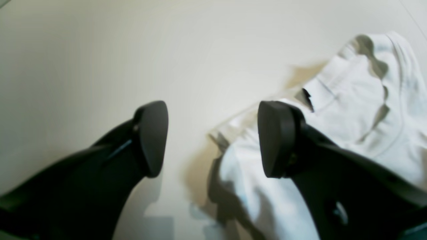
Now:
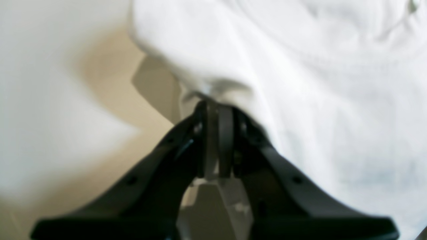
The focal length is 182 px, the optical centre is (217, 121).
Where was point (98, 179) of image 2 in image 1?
[190, 231]
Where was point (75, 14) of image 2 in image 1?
[173, 129]
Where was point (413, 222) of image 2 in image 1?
out of view
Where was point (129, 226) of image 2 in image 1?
on the gripper
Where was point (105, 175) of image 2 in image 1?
[194, 228]
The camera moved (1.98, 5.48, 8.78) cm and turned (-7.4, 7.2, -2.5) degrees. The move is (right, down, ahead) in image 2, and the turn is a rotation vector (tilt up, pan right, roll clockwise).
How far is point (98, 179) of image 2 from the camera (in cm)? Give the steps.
Same point in image 1: (190, 231)
Lens distortion: small
Without the rotation = (190, 231) rotated by (7.4, -7.2, 2.5) degrees = (164, 202)
Disparity in x = 164 - 98 = 66 px
Pixels from centre = 164 - 217 = -53 px
Depth = (focal length × move right - pixels from centre × move ahead) / disparity = (182 × 1.98 - (-53) × 8.78) / 66 = (360.36 - (-465.34)) / 66 = 825.7 / 66 = 12.5 cm
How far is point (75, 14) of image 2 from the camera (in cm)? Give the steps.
Same point in image 1: (173, 129)
Lens distortion: small
Without the rotation = (173, 129) rotated by (7.4, -7.2, 2.5) degrees = (148, 103)
Disparity in y = 103 - 14 = 89 px
Pixels from centre = 103 - 121 = -18 px
Depth = (focal length × move down - pixels from centre × move ahead) / disparity = (182 × 5.48 - (-18) × 8.78) / 89 = (997.36 - (-158.04)) / 89 = 1155.4 / 89 = 13.0 cm
